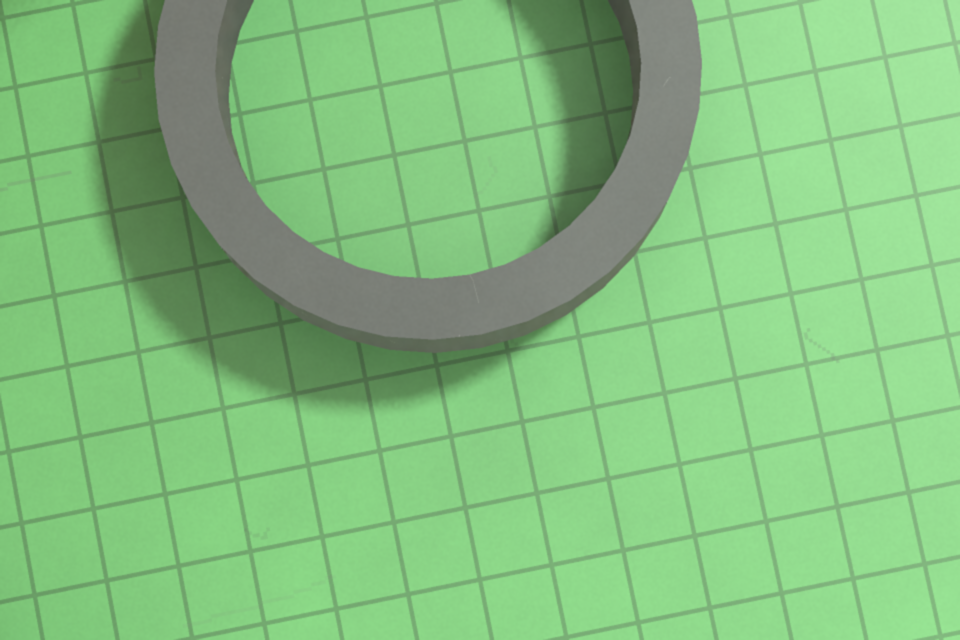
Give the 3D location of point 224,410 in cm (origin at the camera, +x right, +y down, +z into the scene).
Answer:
(-4.7, 1.7, 45.7)

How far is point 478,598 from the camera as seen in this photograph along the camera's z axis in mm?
454

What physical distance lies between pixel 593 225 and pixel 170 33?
83mm

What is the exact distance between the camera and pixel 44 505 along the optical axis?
456mm

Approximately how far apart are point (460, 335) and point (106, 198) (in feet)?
0.250

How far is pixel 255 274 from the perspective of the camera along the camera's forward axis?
43.6 centimetres

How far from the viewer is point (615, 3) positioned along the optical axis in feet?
1.506

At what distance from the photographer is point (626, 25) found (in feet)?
1.495

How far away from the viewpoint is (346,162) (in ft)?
1.518

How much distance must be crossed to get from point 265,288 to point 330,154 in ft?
0.114

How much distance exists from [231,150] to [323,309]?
3.3 cm

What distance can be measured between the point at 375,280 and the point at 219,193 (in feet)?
0.104

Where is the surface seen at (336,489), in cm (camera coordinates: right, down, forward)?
(-2.6, 3.1, 45.6)

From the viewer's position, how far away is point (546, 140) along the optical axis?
1.519 feet

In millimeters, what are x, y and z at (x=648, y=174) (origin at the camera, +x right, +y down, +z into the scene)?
(30, -26, 438)

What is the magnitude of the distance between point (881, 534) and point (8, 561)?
0.161 m

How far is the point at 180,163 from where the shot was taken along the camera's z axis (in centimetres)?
43.8

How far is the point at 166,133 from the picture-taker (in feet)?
1.440
